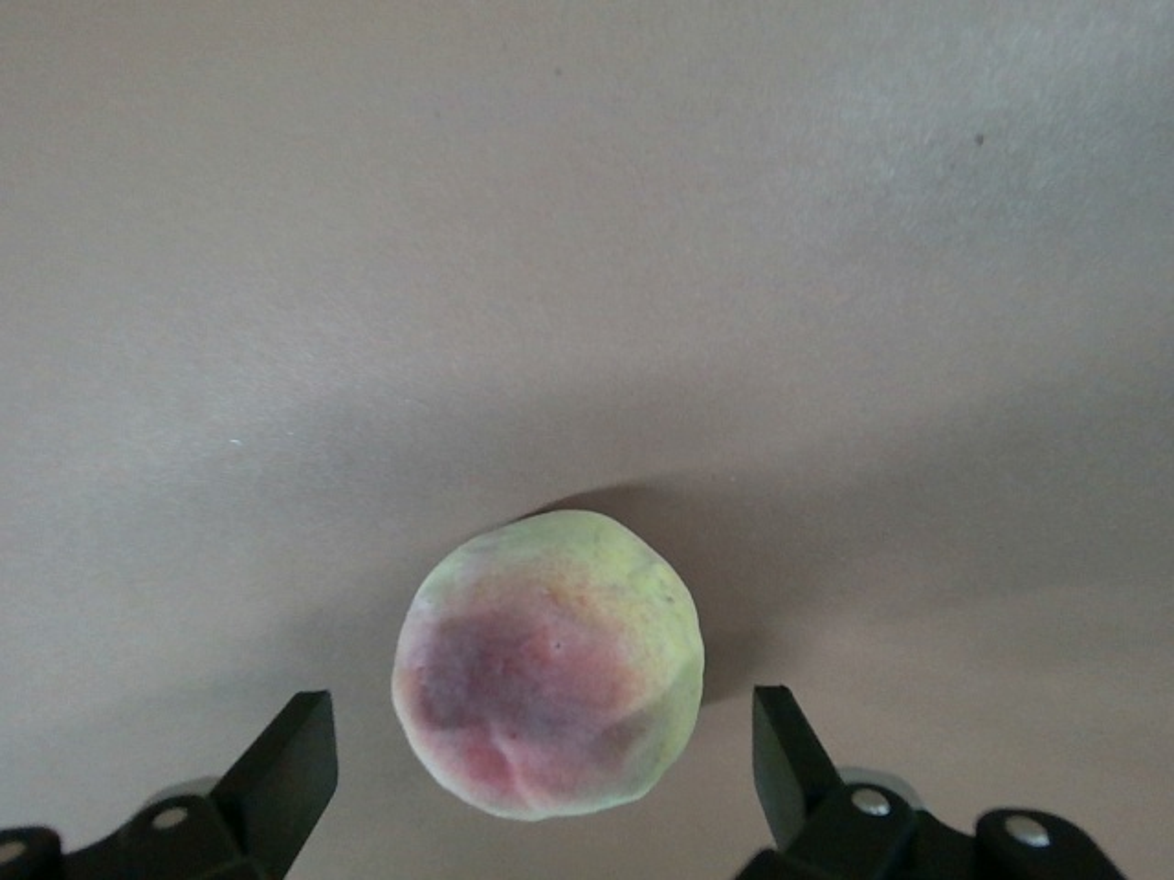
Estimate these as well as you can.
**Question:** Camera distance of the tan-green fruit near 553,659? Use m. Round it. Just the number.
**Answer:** 0.15

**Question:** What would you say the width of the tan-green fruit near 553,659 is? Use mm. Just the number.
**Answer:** 72

